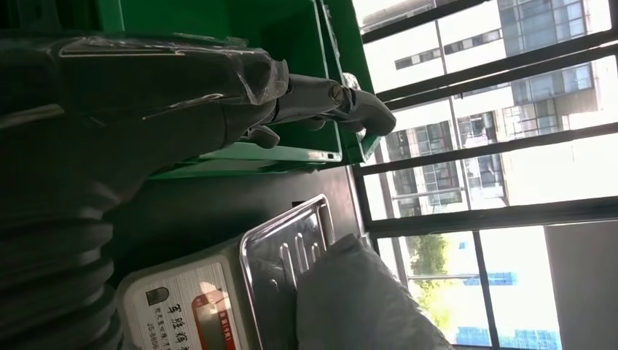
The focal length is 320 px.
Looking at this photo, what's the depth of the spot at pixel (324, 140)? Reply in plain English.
Looking through the camera, the spot at pixel (324, 140) is about 514 mm away.

